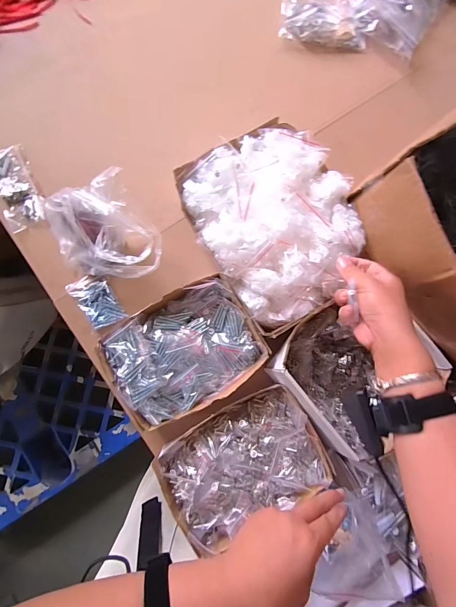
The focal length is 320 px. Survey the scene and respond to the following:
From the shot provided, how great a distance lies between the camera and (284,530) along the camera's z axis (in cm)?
31.3

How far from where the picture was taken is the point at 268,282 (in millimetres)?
461

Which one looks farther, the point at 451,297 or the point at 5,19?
the point at 5,19

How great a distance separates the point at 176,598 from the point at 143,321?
1.046 ft

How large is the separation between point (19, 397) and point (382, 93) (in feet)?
4.230

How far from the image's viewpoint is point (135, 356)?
469 mm

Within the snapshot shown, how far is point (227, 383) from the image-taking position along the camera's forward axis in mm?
506

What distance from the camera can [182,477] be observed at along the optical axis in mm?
461

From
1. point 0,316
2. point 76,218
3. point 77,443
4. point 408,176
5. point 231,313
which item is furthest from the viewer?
point 77,443

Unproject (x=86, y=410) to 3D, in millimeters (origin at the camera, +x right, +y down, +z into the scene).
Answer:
(-470, 355, 1063)

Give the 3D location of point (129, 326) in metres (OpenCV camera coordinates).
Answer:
(-0.147, 0.035, 0.476)

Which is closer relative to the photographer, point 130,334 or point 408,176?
point 408,176

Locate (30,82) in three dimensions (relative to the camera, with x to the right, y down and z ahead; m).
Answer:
(-0.366, -0.410, 0.580)

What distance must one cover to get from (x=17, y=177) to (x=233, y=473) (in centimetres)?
61.0

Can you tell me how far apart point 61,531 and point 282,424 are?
1.354 m

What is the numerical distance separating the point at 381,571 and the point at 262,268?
470mm

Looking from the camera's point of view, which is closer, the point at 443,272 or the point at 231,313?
the point at 443,272

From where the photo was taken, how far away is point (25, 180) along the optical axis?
54.9 cm

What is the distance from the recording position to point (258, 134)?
0.489m

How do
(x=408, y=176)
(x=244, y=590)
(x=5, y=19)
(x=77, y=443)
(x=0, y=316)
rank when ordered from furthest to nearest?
(x=77, y=443) → (x=0, y=316) → (x=5, y=19) → (x=408, y=176) → (x=244, y=590)

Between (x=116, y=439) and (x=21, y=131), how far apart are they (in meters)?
0.907

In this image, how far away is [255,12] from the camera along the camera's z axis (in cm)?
62.2

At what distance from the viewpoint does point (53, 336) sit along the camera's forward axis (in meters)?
1.080
